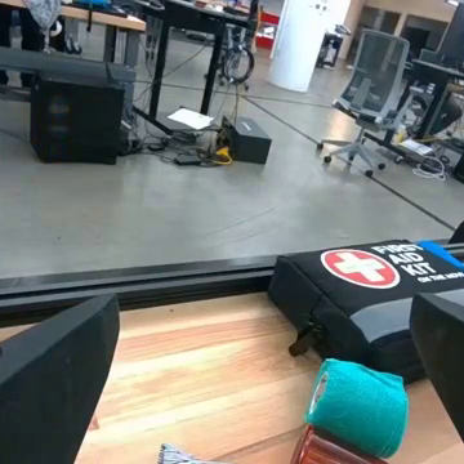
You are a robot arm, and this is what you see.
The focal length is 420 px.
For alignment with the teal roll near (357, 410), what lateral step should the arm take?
6.6 centimetres to the right, more or less.
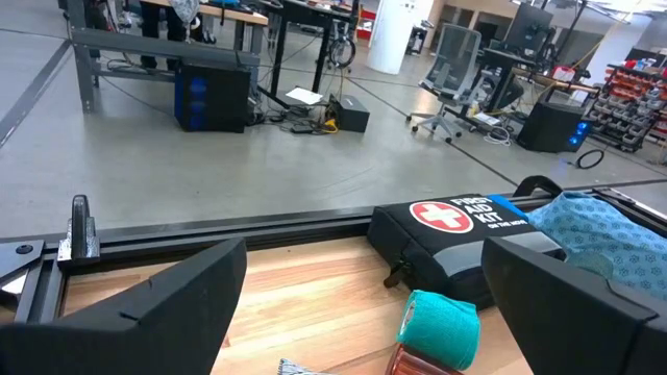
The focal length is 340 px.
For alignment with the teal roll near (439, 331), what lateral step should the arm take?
6.6 centimetres to the right, more or less.
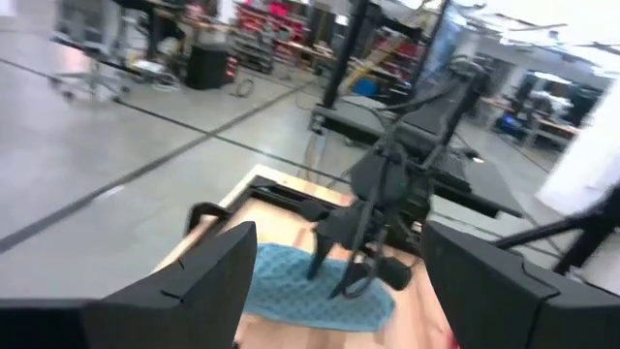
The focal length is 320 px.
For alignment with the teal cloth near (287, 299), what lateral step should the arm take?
5.0 centimetres to the left, more or less.
